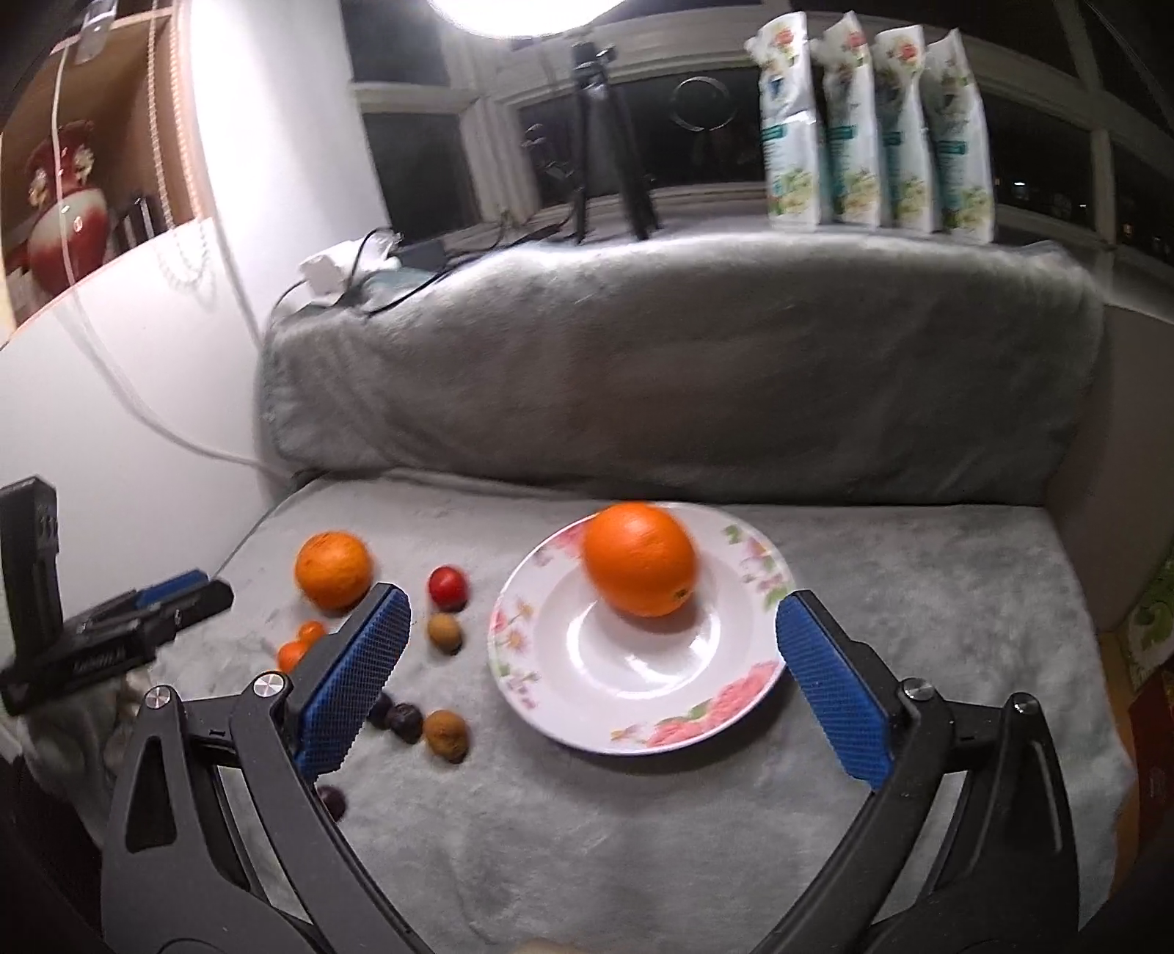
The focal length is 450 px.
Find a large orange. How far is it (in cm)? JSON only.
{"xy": [637, 551], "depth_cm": 24.8}
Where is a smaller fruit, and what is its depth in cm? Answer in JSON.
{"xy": [446, 584], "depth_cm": 30.7}
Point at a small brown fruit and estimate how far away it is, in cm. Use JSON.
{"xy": [446, 733], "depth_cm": 21.1}
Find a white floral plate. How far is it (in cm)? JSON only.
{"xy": [605, 680], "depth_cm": 24.1}
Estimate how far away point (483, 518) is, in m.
0.39
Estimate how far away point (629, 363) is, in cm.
30.5
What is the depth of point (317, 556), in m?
0.32
